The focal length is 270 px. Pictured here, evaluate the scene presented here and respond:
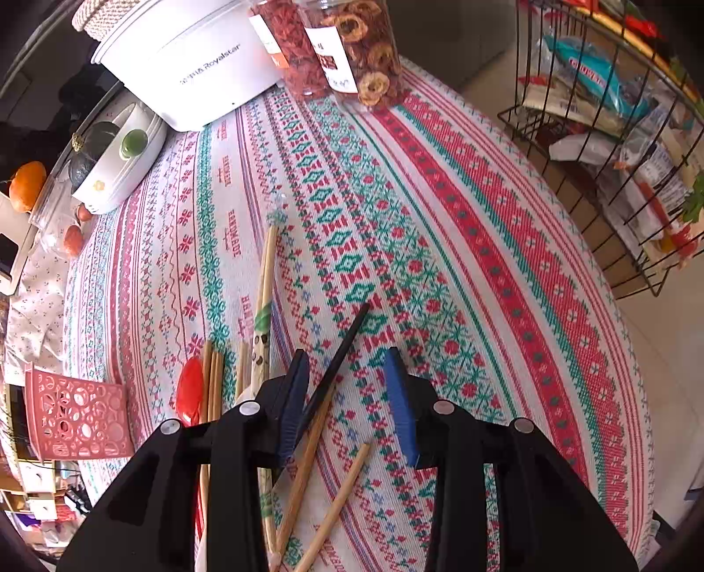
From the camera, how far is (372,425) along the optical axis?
0.386 ft

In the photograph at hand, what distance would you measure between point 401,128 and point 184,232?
0.622 ft

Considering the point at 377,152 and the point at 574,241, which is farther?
the point at 377,152

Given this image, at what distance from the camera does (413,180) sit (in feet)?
0.493

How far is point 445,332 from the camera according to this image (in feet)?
0.396

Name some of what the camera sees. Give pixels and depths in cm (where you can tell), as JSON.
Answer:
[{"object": "pink basket", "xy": [79, 414]}, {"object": "red spoon", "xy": [189, 391], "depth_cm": 14.0}]

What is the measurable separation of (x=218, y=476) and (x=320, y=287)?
4.31 inches

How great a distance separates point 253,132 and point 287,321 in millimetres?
182

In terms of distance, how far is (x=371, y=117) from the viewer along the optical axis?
0.177 meters

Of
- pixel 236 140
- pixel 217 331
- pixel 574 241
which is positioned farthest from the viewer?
pixel 236 140

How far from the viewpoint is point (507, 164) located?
13.5 cm

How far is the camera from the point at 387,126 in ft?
0.557

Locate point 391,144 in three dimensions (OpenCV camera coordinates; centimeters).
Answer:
(3.0, -9.9, 16.3)

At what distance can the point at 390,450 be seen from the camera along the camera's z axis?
0.364 ft

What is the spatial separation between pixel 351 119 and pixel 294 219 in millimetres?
97

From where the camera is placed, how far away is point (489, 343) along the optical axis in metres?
0.113

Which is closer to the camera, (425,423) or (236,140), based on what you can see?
(425,423)

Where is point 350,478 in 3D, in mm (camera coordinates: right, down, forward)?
(2, 91, 109)
